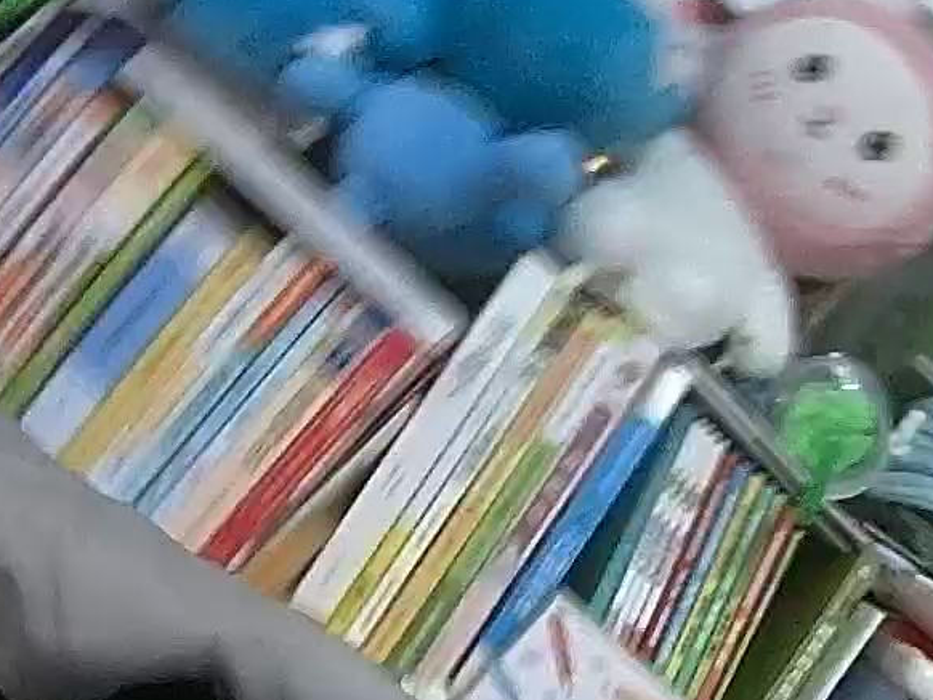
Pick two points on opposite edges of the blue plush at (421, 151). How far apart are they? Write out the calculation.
Real size ≈ 7.4 cm
Edge pixels: (386, 234), (450, 87)
Size in pixels = sqrt((450 - 386)^2 + (234 - 87)^2) = 160 px
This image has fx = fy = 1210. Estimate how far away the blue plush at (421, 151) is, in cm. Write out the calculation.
Depth = focal length * real size / size in pixels = 1210 * 7.4 / 160 = 56.0 cm
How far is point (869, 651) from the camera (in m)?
0.552
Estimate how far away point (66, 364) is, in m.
0.523
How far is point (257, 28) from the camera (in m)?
0.523
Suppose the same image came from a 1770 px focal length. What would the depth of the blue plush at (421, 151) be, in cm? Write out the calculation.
Depth = focal length * real size / size in pixels = 1770 * 7.4 / 160 = 81.9 cm
